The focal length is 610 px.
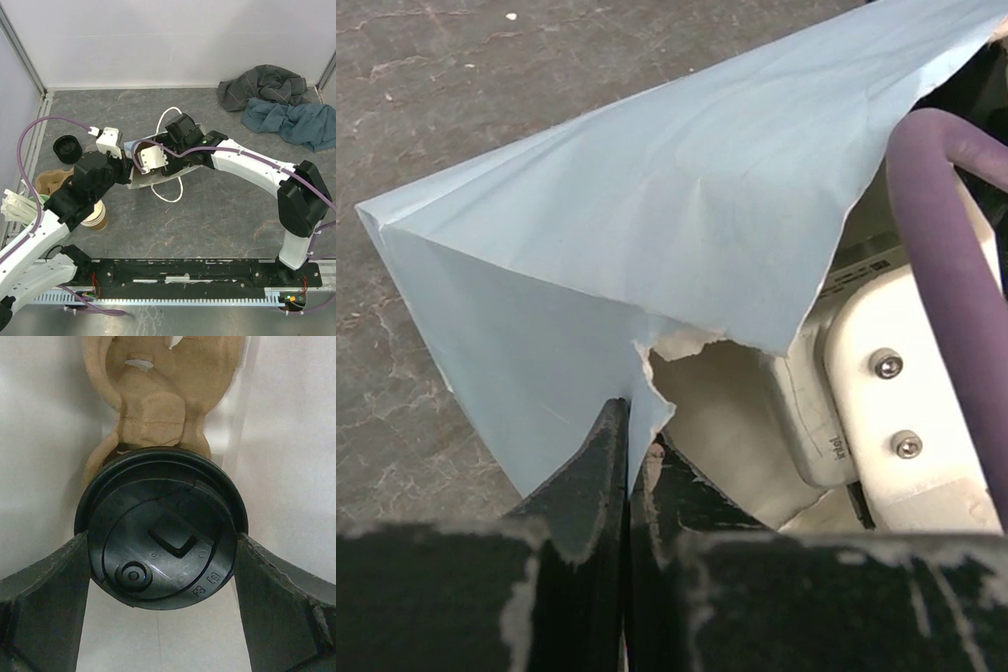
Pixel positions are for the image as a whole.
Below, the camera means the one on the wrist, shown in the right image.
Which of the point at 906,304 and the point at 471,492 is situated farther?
the point at 471,492

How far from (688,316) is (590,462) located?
33 millimetres

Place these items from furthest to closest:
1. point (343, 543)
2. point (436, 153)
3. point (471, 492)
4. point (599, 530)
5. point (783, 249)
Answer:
point (436, 153) > point (471, 492) > point (783, 249) > point (599, 530) > point (343, 543)

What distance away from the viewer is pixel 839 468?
125 mm

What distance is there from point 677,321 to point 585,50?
0.385m

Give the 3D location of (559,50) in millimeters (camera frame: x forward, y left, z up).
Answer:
(430, 81, 205)

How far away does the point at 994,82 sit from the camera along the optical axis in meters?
0.174

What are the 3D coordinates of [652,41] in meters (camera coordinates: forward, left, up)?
(0.455, 0.016, 0.222)

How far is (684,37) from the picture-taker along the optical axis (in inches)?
18.27

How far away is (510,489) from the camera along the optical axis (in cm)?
32.9

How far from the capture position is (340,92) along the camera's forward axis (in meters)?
0.377

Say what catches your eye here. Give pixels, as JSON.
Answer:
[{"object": "paper bag", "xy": [666, 210]}]

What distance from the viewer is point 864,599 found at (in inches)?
1.23

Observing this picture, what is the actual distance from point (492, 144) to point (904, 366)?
0.348m

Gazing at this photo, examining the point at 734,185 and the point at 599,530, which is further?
the point at 734,185

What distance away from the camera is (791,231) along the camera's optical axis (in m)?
0.107

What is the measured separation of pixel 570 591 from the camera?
0.043 meters
